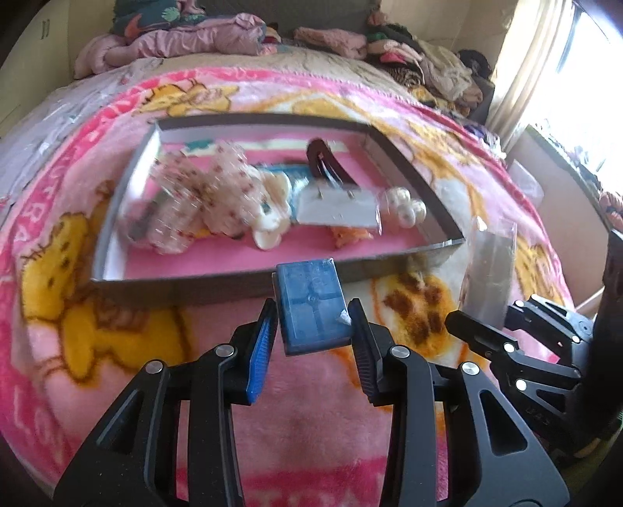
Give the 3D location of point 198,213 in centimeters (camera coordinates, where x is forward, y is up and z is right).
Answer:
(15.1, 2.4, -7.7)

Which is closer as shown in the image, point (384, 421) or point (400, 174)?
point (384, 421)

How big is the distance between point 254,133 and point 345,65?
1.014 metres

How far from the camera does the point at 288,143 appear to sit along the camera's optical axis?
29.2 centimetres

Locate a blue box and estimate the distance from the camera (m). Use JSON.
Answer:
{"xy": [312, 304], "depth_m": 0.103}

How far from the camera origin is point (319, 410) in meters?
0.129

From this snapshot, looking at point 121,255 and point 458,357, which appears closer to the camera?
point 121,255

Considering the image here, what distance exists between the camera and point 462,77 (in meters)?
1.123

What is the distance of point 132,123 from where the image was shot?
27.6 centimetres

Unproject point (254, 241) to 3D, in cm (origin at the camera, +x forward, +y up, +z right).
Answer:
(18.8, 0.6, -4.5)

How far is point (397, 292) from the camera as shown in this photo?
0.622 ft

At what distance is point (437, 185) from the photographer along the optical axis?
321mm

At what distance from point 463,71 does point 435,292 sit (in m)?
1.917

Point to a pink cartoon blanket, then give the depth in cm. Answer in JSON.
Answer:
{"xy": [312, 429], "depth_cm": 12.1}

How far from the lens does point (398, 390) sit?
64mm

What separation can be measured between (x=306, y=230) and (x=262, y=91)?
390 millimetres

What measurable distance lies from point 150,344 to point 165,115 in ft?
1.193

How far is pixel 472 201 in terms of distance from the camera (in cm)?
32.4

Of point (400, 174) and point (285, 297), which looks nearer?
point (285, 297)
